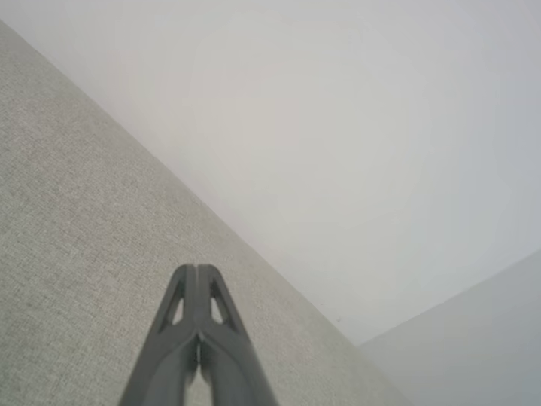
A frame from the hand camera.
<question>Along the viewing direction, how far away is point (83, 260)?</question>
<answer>Estimated at 21.2 cm.</answer>
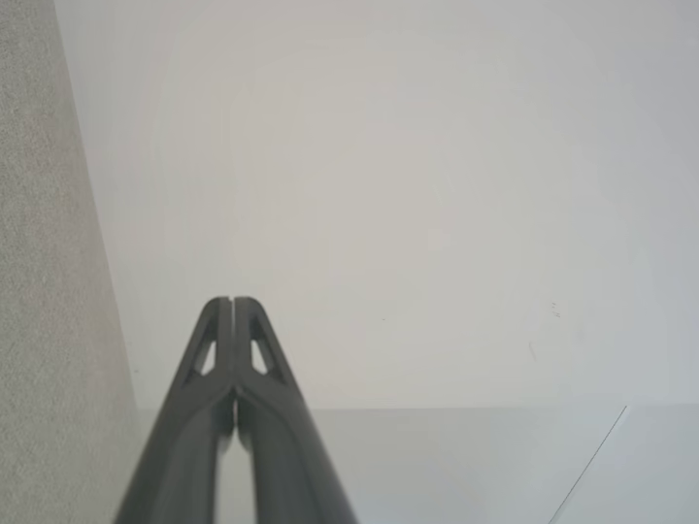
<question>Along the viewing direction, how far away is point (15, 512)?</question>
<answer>Estimated at 20.2 cm.</answer>
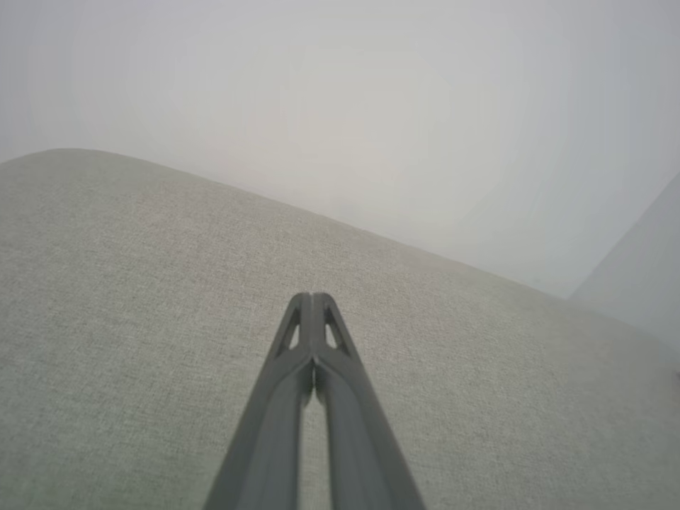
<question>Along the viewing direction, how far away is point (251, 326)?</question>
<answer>Estimated at 24.5 cm.</answer>
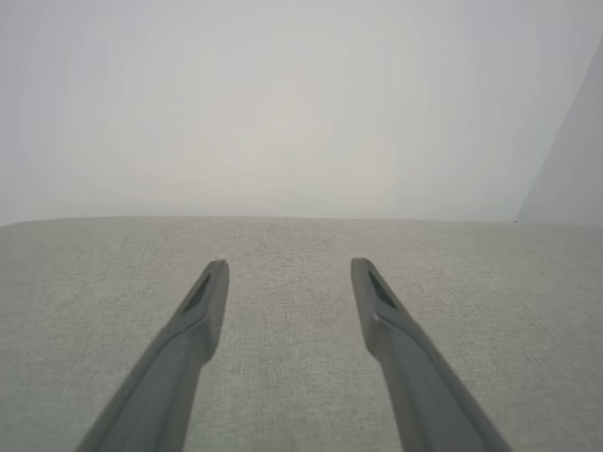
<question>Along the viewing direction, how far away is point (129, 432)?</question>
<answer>Estimated at 5.5 cm.</answer>
